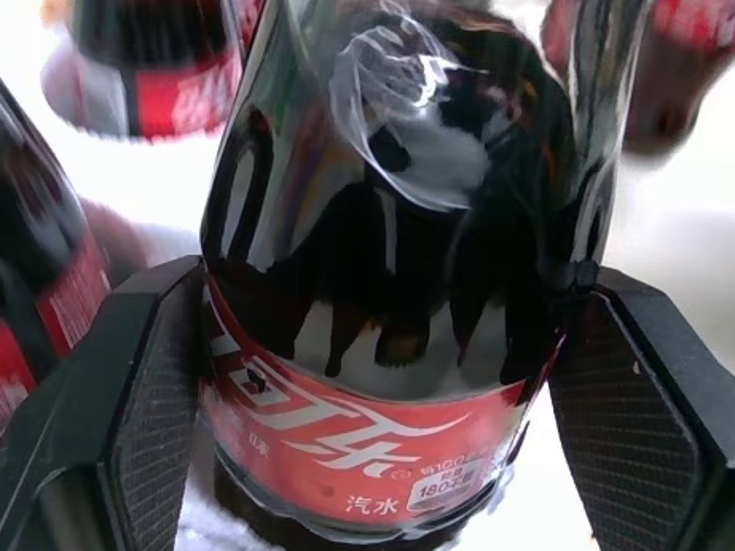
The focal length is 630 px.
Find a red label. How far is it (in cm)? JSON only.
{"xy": [349, 457], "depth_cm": 7.8}
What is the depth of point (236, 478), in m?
0.097
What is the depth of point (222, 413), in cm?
9.0
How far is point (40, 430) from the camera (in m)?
0.062
